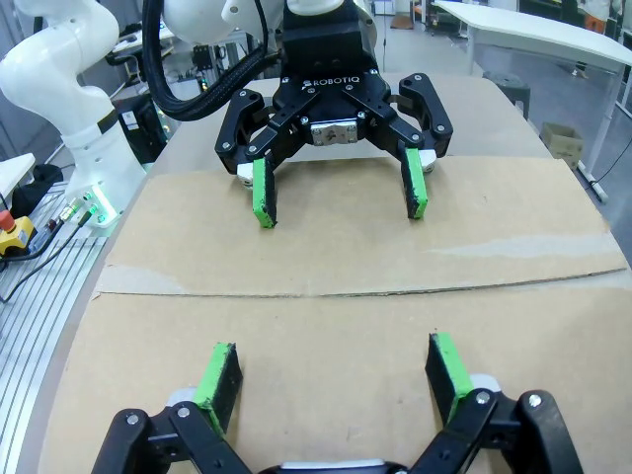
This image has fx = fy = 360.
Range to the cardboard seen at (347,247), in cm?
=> 20.2 cm
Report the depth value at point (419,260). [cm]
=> 20.1 cm
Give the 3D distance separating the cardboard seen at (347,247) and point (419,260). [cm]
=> 4.2 cm
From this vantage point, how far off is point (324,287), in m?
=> 0.190 m
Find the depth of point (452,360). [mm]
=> 112 mm
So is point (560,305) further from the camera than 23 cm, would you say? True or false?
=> false
